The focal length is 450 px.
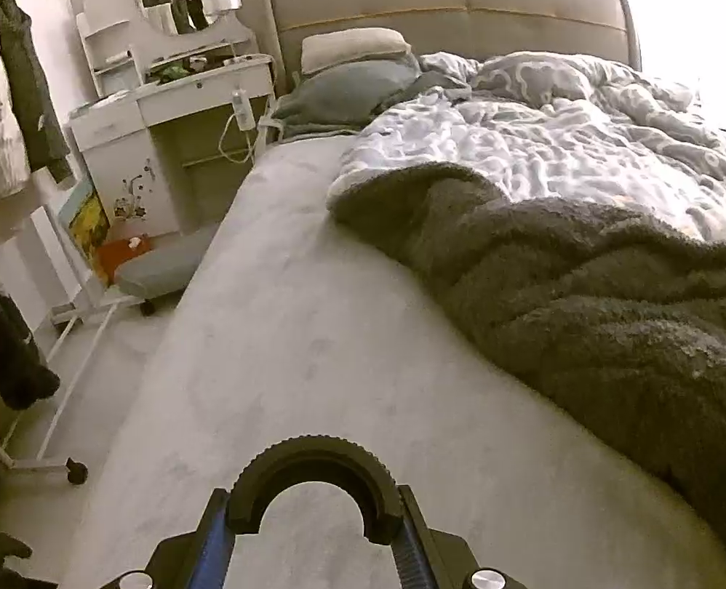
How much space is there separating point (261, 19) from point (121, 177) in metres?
0.81

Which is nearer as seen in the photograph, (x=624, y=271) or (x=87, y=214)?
(x=624, y=271)

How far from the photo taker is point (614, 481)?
22.4cm

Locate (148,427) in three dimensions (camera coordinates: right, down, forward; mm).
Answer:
(-174, 103, 320)

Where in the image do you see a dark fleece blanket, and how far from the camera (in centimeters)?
(676,342), 21.9 centimeters

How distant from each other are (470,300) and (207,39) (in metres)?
1.72

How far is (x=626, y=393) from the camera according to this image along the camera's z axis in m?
0.23

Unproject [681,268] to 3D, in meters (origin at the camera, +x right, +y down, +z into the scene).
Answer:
(0.266, -0.036, 0.304)

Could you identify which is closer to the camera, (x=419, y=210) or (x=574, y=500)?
(x=574, y=500)

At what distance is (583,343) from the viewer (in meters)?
0.27

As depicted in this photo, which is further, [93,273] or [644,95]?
[93,273]

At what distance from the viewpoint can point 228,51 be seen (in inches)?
60.09

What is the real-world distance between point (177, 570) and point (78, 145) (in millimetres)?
1793

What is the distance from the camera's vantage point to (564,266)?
32.6 centimetres

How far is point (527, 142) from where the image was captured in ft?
2.61

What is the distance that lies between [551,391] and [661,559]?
13.6cm

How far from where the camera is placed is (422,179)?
447 mm

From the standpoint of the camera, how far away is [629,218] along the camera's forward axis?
0.33m
